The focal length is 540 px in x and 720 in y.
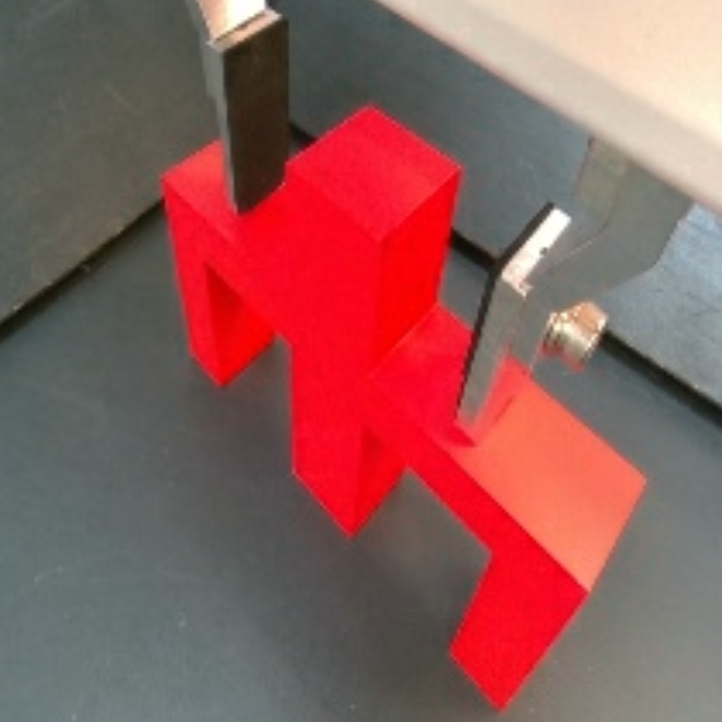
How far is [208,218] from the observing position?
16.9 cm

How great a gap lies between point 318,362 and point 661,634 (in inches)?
5.32

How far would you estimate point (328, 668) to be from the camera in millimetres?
168

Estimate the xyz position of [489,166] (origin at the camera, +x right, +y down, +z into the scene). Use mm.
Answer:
(62, -70, 267)

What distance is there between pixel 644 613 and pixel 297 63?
267 mm

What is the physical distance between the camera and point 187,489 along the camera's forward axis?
19.6cm

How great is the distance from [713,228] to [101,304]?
0.867 feet

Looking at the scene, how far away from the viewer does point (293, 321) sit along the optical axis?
15.6 cm

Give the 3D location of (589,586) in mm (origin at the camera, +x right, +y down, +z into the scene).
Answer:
(48, 36, 116)

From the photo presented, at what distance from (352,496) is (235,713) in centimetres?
6.2

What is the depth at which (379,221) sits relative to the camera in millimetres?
121

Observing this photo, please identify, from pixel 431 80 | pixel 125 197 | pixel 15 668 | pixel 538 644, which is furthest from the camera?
pixel 431 80

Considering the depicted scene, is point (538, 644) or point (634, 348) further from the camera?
point (634, 348)

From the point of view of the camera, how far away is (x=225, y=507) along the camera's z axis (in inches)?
7.62

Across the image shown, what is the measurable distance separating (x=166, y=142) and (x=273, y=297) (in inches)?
6.01

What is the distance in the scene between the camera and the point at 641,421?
231 mm

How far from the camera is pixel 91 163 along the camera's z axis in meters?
0.247

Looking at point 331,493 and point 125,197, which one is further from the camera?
point 125,197

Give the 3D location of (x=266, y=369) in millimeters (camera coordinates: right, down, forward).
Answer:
(-40, 3, 228)

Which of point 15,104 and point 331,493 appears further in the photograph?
point 15,104

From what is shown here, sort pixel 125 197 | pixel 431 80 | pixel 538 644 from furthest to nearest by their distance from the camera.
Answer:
pixel 431 80 → pixel 125 197 → pixel 538 644

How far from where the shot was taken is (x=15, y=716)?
15.1 centimetres

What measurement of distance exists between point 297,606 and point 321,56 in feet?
0.754
